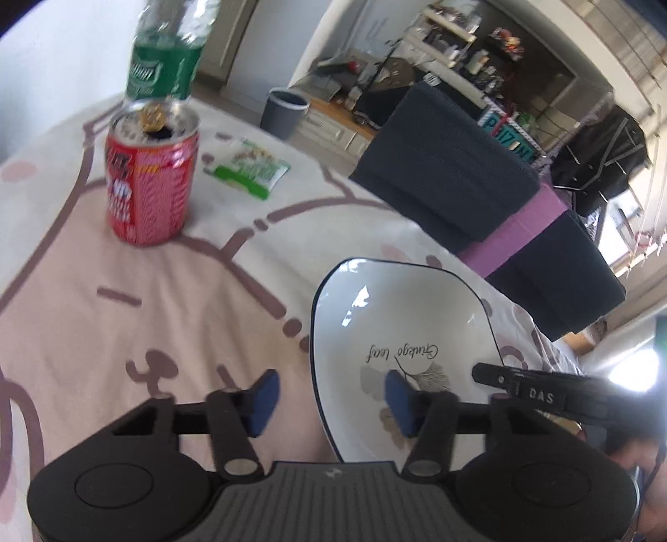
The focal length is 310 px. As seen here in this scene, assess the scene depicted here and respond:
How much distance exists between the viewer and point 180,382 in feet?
0.54

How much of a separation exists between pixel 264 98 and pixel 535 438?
81.04 inches

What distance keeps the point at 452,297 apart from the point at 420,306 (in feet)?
0.09

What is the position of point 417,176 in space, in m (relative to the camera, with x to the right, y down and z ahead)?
(0.194, -0.292, 0.655)

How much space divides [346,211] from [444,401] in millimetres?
252

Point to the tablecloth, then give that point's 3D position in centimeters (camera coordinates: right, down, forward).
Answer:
[125,317], at (-13.0, 0.8, 16.5)

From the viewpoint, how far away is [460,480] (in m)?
0.06

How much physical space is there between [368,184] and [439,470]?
71.9cm

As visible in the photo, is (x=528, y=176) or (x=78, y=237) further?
(x=528, y=176)

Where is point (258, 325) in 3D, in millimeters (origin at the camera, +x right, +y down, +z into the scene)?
(-50, 14, 207)

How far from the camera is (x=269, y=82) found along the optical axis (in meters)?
1.50

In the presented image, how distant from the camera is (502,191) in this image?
0.61 m

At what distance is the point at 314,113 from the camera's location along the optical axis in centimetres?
154.6

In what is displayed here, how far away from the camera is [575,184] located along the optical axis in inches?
47.65

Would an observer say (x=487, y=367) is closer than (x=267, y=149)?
Yes

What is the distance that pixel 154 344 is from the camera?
16.6 centimetres

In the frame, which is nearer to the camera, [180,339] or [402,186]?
[180,339]

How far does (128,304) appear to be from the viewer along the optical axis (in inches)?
6.69
